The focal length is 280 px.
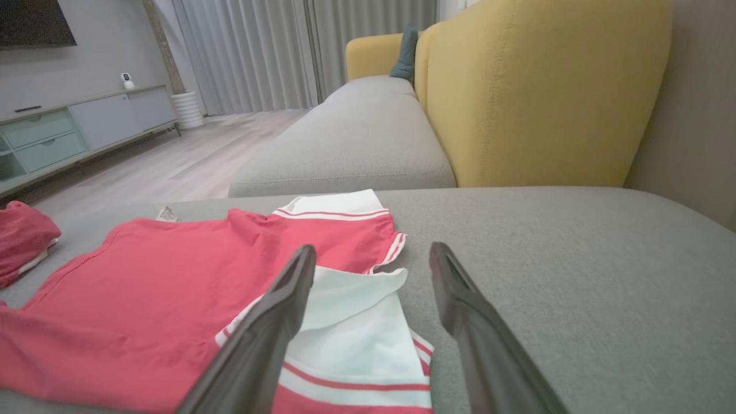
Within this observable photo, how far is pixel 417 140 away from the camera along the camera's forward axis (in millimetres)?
787

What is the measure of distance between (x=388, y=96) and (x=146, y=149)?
2394 millimetres

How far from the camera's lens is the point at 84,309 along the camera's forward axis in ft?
0.927

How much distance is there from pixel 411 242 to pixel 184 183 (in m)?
1.805

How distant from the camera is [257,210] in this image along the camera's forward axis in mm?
443

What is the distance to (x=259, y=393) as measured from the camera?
0.062m

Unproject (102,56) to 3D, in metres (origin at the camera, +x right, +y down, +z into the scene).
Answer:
(-2.371, -1.559, 2.387)

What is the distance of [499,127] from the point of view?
51.7 cm

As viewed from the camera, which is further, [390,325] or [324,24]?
[324,24]

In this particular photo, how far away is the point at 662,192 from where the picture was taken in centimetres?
48.6

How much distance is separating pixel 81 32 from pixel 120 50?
0.359 m

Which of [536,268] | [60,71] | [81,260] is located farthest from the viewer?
[60,71]

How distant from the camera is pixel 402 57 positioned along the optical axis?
2.204 meters

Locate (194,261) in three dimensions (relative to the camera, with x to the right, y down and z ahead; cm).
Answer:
(-20.4, 3.7, 32.9)

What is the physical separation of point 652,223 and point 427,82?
4.288 ft

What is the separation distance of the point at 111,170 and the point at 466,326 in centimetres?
286.4

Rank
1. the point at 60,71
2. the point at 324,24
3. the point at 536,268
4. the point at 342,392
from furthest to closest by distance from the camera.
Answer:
the point at 324,24 > the point at 60,71 > the point at 536,268 > the point at 342,392

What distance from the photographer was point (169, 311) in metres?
0.268

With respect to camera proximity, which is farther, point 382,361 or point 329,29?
point 329,29

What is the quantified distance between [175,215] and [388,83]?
1.966 metres

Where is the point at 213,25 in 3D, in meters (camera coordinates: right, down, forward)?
(-1.857, -2.461, 3.287)

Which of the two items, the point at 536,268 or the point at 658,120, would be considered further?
the point at 658,120

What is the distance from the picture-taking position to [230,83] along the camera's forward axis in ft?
11.857
